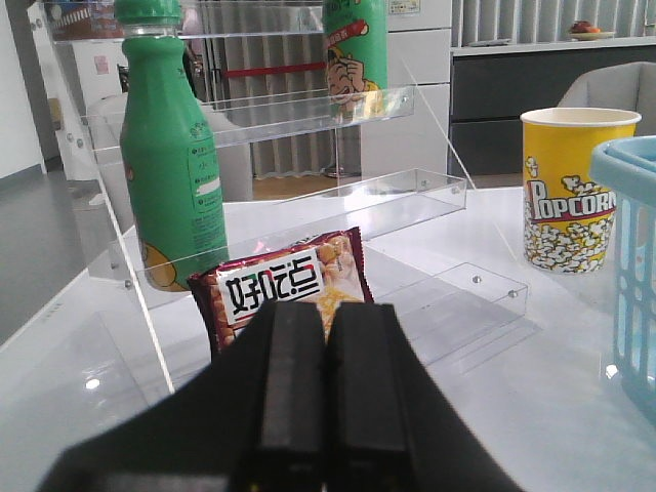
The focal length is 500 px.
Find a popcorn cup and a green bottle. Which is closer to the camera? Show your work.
Popcorn cup: at (574, 190), depth ≈ 54.4 cm
Green bottle: at (168, 153), depth ≈ 34.4 cm
Compare the depths: 34.4 < 54.4
Closer to the camera: green bottle
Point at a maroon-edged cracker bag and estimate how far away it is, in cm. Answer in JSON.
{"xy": [286, 282], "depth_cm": 36.8}
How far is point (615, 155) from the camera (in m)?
0.343
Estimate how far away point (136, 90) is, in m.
0.341
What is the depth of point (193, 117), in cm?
35.1
